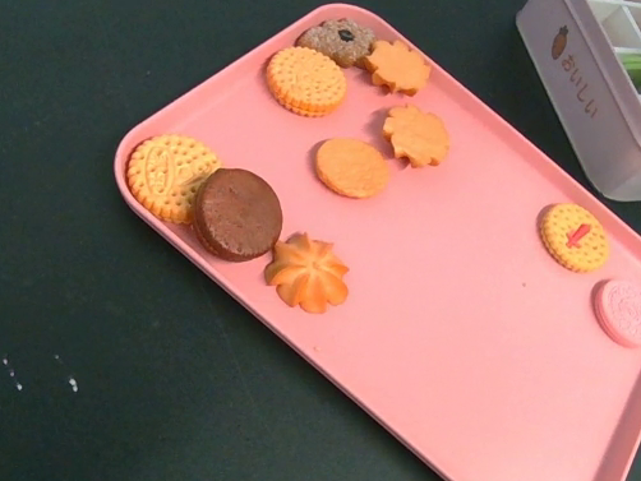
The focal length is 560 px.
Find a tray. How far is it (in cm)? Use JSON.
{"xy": [464, 346], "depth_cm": 29.9}
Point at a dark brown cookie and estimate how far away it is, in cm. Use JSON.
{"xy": [238, 208], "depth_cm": 26.1}
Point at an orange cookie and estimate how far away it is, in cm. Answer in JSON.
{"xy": [305, 78], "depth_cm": 32.4}
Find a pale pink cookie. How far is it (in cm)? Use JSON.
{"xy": [630, 318], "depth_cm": 33.6}
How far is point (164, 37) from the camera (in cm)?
32.1
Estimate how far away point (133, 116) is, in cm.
29.4
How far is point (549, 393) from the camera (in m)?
0.30
